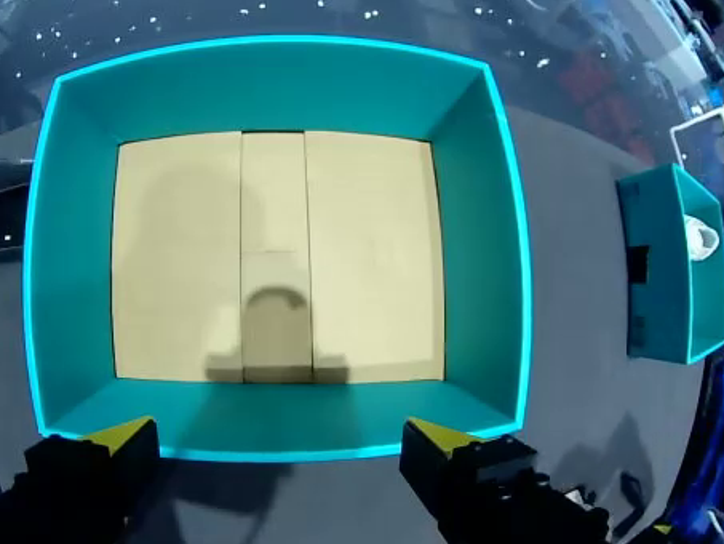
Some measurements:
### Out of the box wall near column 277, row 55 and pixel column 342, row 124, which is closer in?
the box wall near column 277, row 55

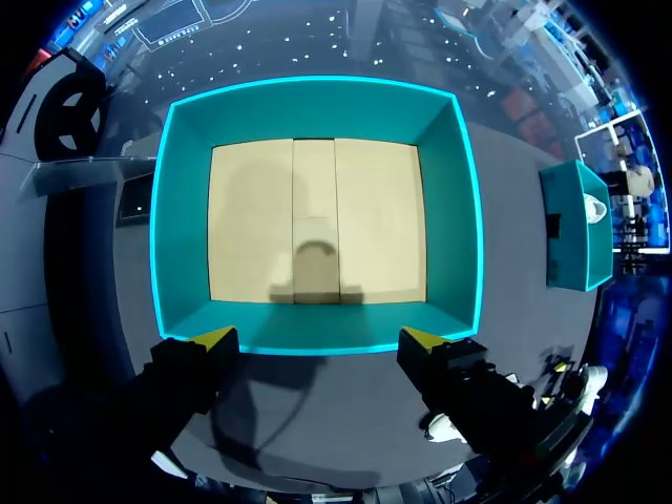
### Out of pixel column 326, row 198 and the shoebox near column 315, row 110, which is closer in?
the shoebox near column 315, row 110

